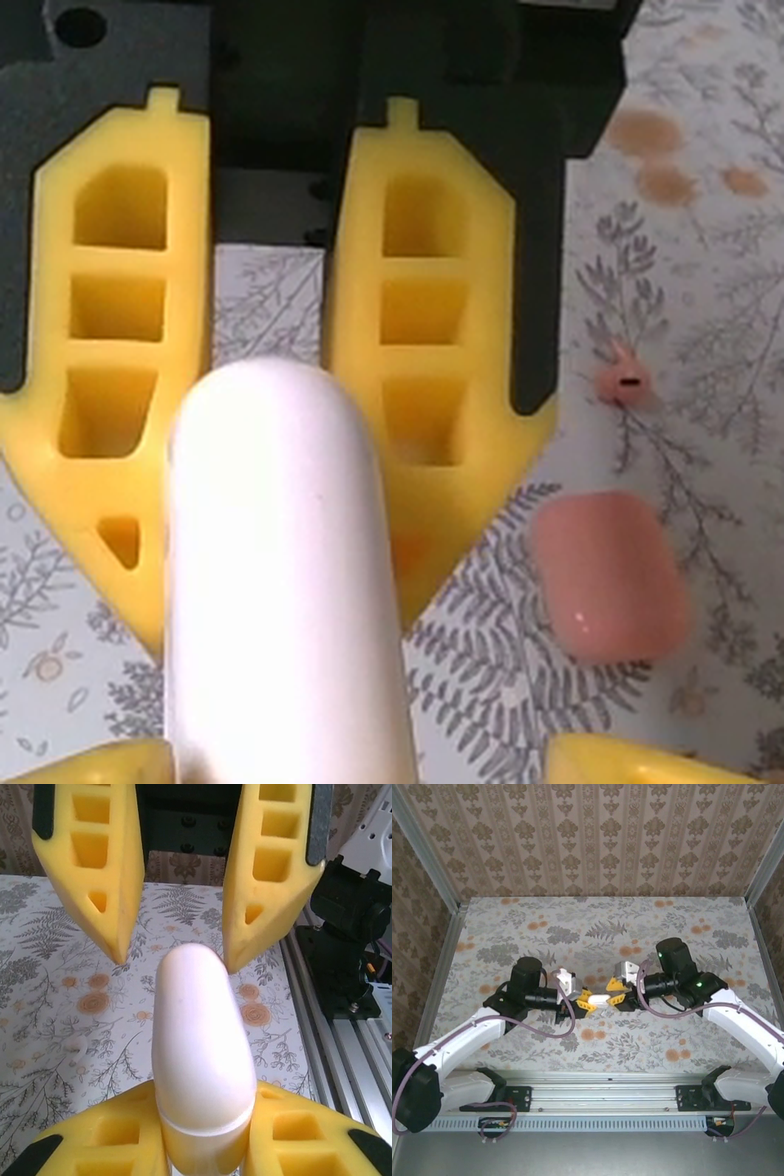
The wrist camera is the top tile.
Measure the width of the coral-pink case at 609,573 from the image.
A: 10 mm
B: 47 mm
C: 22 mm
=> B
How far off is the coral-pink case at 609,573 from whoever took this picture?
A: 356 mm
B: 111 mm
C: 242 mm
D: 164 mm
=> A
